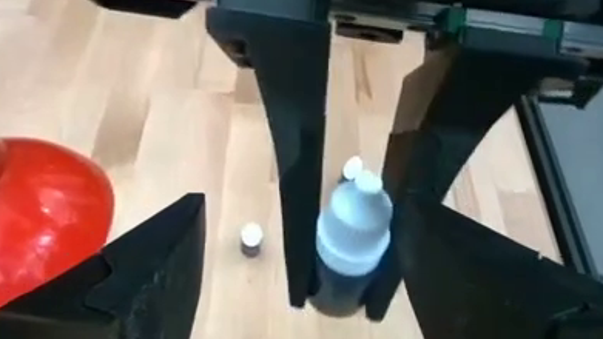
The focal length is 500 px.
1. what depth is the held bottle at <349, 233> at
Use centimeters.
12.3
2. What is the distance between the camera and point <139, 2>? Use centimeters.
16.0
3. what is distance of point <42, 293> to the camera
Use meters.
0.062
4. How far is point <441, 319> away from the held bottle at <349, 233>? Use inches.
1.5
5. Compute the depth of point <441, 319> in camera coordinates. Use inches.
3.5
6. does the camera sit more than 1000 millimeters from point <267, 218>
Nope.
